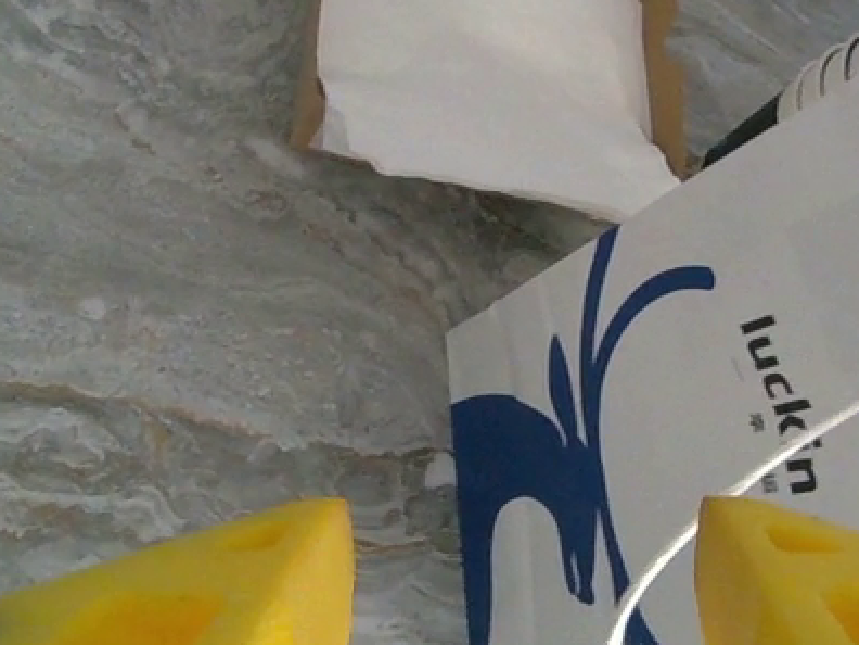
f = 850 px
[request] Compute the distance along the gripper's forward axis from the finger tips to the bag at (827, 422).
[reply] 11.0 cm forward.
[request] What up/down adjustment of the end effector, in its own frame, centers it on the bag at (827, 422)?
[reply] Go 6.9 cm down.
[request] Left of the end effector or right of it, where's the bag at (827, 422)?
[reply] It's right for the bag at (827, 422).
